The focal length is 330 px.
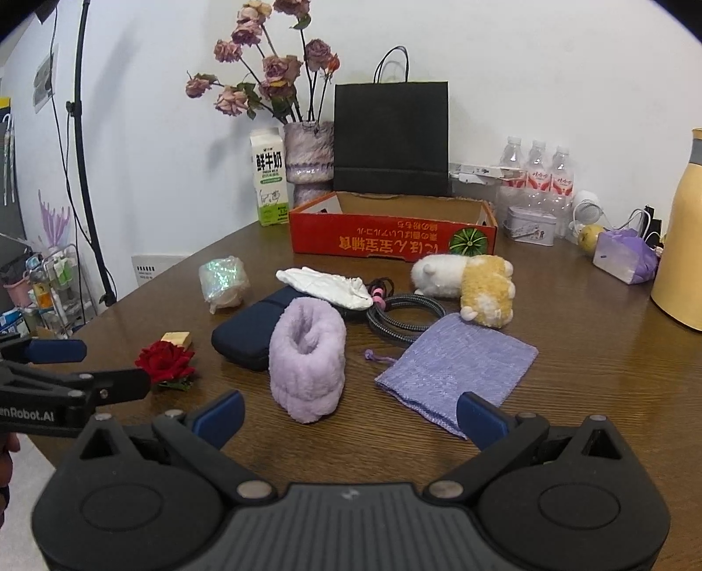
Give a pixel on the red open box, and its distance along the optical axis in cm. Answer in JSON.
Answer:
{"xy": [393, 235], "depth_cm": 47.0}

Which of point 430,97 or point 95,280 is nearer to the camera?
point 430,97

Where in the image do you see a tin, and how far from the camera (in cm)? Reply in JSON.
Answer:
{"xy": [531, 222], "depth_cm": 57.5}

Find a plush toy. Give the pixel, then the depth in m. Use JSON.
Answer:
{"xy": [467, 283], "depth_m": 0.319}

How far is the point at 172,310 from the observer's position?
379 mm

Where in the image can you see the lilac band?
(307, 358)

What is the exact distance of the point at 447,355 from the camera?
262 mm

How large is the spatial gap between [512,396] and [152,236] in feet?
4.205

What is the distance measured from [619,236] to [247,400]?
2.083 ft

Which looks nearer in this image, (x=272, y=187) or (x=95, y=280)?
(x=272, y=187)

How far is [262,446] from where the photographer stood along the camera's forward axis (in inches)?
8.01

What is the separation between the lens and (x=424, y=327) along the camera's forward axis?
0.299 meters

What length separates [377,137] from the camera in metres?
0.612

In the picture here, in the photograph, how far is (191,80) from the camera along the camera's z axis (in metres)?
0.548

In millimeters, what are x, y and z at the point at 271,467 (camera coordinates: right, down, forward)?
(-52, 96, 189)

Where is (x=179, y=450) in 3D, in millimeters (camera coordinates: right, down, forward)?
(-41, 32, 65)

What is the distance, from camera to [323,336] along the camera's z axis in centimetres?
22.3

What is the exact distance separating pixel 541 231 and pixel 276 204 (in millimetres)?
588

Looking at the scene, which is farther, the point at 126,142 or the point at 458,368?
the point at 126,142

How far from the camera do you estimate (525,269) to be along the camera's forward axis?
46.5 cm

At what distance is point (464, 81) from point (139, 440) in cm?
83.1
